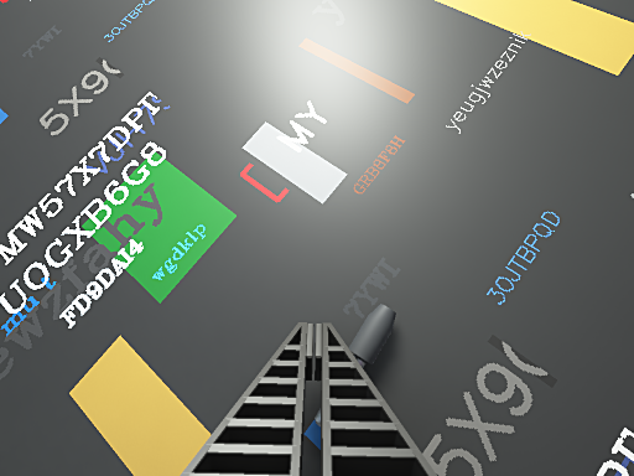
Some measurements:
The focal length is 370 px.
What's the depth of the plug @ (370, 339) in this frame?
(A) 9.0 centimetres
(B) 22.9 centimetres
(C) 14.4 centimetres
(C)
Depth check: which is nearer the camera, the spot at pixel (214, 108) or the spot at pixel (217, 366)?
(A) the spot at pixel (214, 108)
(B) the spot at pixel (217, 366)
(B)
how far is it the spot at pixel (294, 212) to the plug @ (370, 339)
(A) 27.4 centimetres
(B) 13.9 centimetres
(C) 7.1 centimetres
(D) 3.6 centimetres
(C)
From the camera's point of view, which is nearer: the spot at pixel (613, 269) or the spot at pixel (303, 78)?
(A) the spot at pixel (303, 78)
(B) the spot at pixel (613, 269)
(B)
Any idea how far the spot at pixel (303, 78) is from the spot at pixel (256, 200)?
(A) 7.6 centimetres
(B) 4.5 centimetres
(A)
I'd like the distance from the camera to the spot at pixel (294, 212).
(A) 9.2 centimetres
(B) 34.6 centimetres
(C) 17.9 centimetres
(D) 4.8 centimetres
(C)
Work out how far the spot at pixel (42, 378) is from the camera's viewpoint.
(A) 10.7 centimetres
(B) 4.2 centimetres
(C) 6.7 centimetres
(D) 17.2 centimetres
(D)
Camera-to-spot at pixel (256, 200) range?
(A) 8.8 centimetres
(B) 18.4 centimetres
(B)
